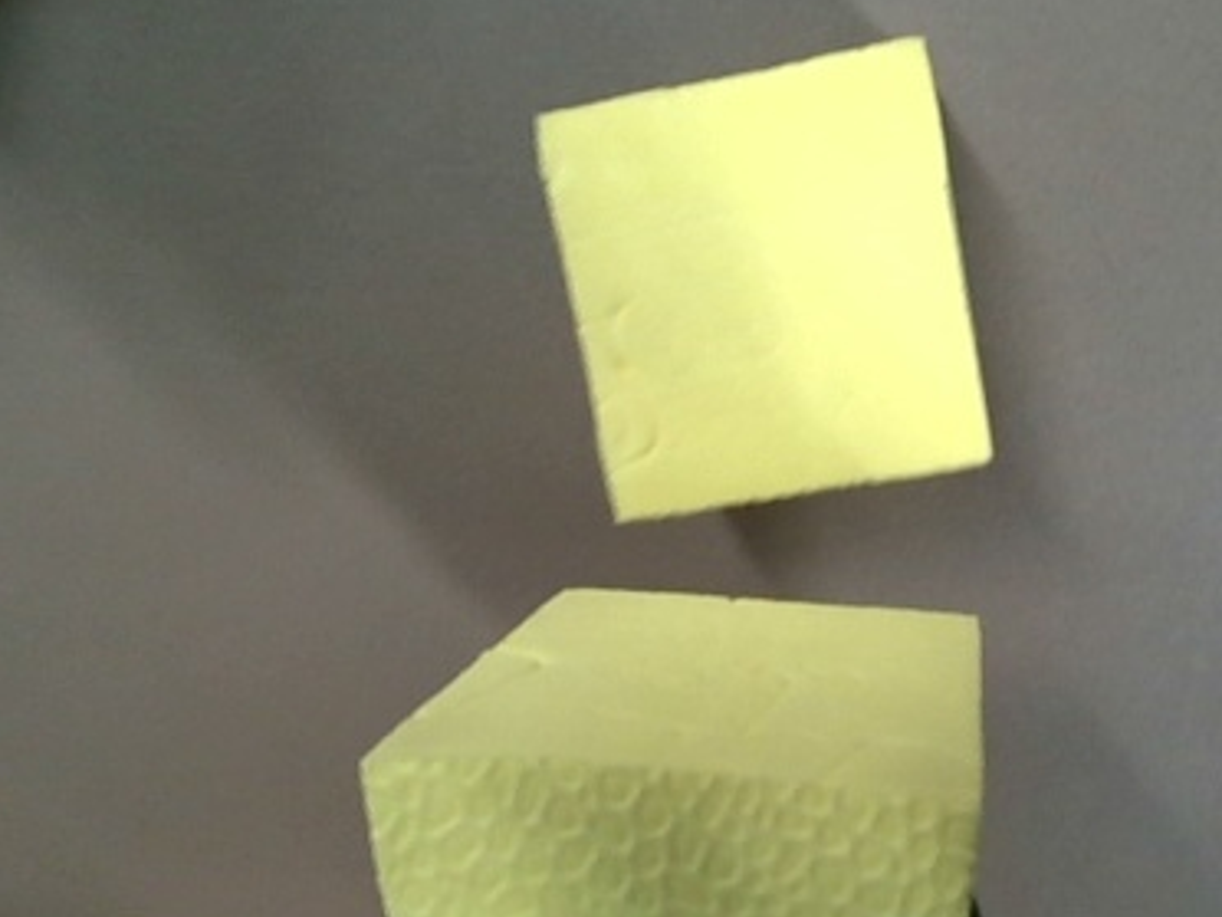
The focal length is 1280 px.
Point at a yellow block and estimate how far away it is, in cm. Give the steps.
Location: (757, 235)
Edges: (728, 81), (810, 490)
Apparent size = √((810 − 728)² + (490 − 81)²) = 417 px
Real size ≈ 6.1 cm
Depth = focal length × real size ÷ apparent size = 1280 × 6.1 ÷ 417 = 18.7 cm
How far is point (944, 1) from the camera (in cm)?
23.2
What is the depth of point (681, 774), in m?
0.118
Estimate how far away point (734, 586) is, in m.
0.264
